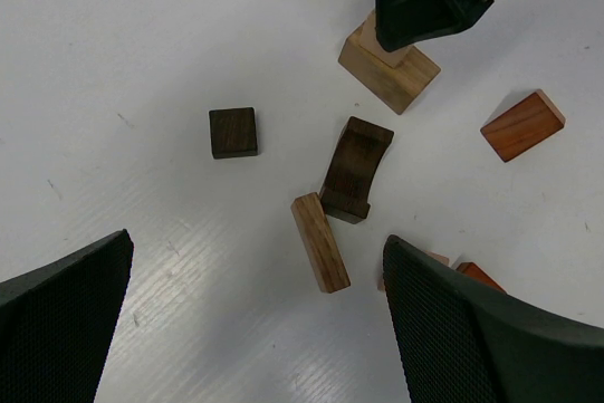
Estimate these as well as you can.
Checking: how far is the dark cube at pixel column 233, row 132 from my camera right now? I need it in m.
Around 0.285 m.
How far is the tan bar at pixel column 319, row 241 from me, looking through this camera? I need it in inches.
Looks like 10.2 in.
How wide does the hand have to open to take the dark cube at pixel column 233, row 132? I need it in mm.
The dark cube at pixel column 233, row 132: about 30 mm.
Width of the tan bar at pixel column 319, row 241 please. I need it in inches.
0.8 in wide.
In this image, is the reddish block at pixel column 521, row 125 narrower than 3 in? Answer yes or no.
yes
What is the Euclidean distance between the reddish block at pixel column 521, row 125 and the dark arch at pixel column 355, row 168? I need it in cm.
Roughly 11.9 cm.
